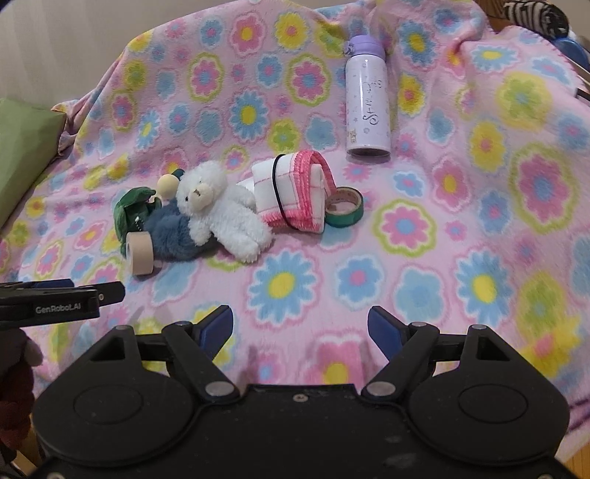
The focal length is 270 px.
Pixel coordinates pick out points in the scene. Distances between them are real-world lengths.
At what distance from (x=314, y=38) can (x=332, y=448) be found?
17.87 inches

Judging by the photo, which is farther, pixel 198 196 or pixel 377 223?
pixel 377 223

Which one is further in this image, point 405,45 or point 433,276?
point 405,45

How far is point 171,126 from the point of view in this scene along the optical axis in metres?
0.392

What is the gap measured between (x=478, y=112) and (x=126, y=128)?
550 mm

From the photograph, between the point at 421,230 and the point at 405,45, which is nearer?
the point at 421,230

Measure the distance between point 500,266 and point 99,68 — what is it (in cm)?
73.7

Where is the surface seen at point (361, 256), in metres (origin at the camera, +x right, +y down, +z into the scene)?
(0.056, 0.011, 0.258)

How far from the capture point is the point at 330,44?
0.345m

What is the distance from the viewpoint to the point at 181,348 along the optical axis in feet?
0.238

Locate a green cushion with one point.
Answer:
[22,147]

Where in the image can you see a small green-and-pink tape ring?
(345, 212)

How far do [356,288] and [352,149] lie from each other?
0.670 ft

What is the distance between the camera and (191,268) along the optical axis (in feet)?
0.912

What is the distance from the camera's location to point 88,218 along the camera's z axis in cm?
37.3

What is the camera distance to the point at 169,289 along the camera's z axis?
25.6cm

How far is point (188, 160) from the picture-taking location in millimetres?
416

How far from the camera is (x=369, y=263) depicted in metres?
0.250

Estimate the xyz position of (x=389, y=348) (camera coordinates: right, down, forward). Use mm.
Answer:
(37, 44, 107)
